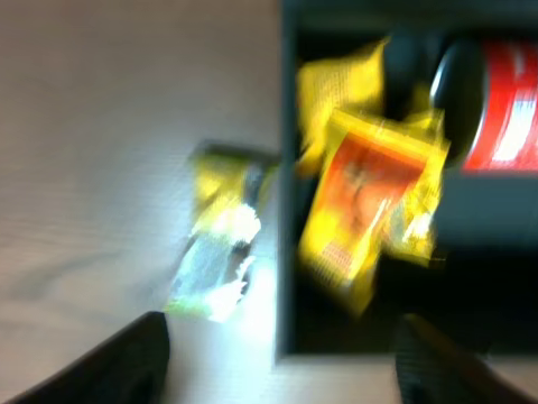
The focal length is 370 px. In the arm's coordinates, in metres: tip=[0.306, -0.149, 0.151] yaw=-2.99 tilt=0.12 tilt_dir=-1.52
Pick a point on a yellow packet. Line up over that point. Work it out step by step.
Yellow packet: at (378, 155)
Where the gripper would land: (275, 174)
Offset right in the image ≈ 0.054 m
Offset up in the image ≈ 0.024 m
Image right, in the arm's axes = (cos(yaw), sin(yaw)) = (cos(-2.99), sin(-2.99)) = (-0.989, -0.151)
Image up, in the arm's axes = (-sin(yaw), cos(yaw)) = (0.151, -0.989)
Move = offset right * image right + offset up * image up = 0.054 * (-0.989, -0.151) + 0.024 * (0.151, -0.989) = (-0.050, -0.032) m
Target = tip + move = (0.306, -0.149) + (-0.050, -0.032) = (0.256, -0.181) m
Length of the move = sqrt((-0.050)^2 + (-0.032)^2) = 0.059 m
Already lined up (within 0.02 m)? 0.059 >= 0.02, so no
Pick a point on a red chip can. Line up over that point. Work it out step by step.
Red chip can: at (537, 99)
Where the gripper would land: (275, 174)
Offset right in the image ≈ 0.116 m
Offset up in the image ≈ 0.056 m
Image right, in the arm's axes = (cos(yaw), sin(yaw)) = (cos(-2.99), sin(-2.99)) = (-0.989, -0.151)
Image up, in the arm's axes = (-sin(yaw), cos(yaw)) = (0.151, -0.989)
Move = offset right * image right + offset up * image up = 0.116 * (-0.989, -0.151) + 0.056 * (0.151, -0.989) = (-0.106, -0.073) m
Target = tip + move = (0.306, -0.149) + (-0.106, -0.073) = (0.200, -0.222) m
Length of the move = sqrt((-0.106)^2 + (-0.073)^2) = 0.129 m
Already lined up (within 0.02 m)? 0.129 >= 0.02, so no
